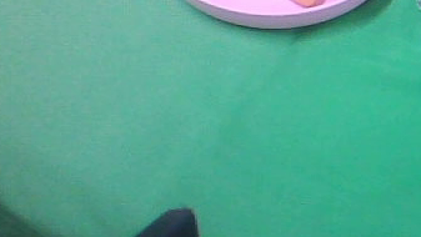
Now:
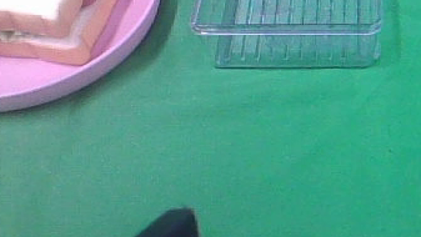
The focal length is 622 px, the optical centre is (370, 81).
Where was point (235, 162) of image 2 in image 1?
[416, 140]
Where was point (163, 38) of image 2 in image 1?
[385, 2]
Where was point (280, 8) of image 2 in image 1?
out of view
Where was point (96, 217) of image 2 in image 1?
[284, 144]
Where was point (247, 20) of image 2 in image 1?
out of view
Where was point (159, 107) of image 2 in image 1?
[363, 65]
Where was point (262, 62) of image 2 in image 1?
out of view
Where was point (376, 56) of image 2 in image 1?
out of view
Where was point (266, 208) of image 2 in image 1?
out of view
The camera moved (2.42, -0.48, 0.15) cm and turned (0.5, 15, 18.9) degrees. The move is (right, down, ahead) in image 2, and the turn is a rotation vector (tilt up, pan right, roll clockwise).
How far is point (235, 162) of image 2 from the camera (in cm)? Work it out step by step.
Match in image 1: (416, 140)
Lens distortion: small
Without the rotation = (416, 140) rotated by (-0.5, -15, -18.9) degrees = (273, 155)
Parallax in x = 273 − 235 = 38 px
Pixels from centre = 273 − 370 = -97 px
Depth = (focal length × move right − pixels from centre × move ahead) / parallax = (622 × 2.42 − (-97) × 0.15) / 38 = (1505.24 − (-14.55)) / 38 = 1519.79 / 38 = 40.0 cm
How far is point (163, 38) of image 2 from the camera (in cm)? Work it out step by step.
Match in image 1: (385, 2)
Lens distortion: small
Without the rotation = (385, 2) rotated by (-0.5, -15, -18.9) degrees = (196, 32)
Parallax in x = 196 − 163 = 33 px
Pixels from centre = 196 − 370 = -174 px
Depth = (focal length × move right − pixels from centre × move ahead) / parallax = (622 × 2.42 − (-174) × 0.15) / 33 = (1505.24 − (-26.1)) / 33 = 1531.34 / 33 = 46.4 cm
